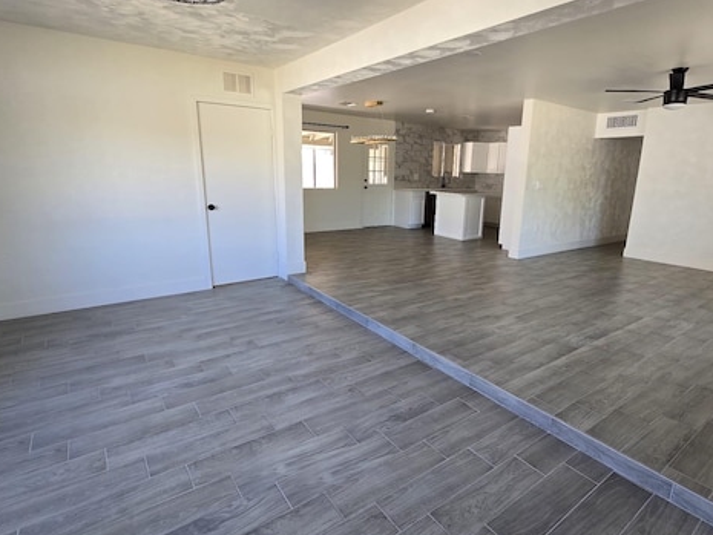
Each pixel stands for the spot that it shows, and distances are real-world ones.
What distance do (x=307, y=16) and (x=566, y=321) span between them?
3508mm

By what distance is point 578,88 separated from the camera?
5114 millimetres

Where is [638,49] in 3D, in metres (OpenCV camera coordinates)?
(2.49, -1.92, 3.37)

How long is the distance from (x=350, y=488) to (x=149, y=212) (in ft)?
13.0

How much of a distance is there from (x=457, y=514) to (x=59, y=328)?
3.93 metres

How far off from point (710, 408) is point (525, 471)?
1412mm

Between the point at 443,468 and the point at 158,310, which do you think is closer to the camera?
the point at 443,468

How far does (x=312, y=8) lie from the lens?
304 cm

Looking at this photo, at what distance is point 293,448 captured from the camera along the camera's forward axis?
2.31 m

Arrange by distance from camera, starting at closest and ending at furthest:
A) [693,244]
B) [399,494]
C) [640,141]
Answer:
[399,494] → [693,244] → [640,141]

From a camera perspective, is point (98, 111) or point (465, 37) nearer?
point (465, 37)

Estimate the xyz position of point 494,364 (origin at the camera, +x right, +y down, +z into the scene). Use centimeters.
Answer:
(105, 73, 298)

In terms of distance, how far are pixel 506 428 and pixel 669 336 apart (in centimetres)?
221

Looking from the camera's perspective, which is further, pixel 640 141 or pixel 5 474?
pixel 640 141

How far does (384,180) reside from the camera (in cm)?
1005

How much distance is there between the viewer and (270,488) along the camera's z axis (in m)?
2.03

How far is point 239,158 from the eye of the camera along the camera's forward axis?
5.21 meters

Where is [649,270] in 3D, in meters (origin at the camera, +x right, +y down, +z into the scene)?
(4.55, 0.05, 5.90)

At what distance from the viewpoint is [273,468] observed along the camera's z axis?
85.2 inches

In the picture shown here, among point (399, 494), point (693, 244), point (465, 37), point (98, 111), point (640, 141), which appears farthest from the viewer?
point (640, 141)

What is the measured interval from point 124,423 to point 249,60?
3937 millimetres

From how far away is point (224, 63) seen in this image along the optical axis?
4843 millimetres

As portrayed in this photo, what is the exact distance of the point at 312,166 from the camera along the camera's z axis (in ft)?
30.2
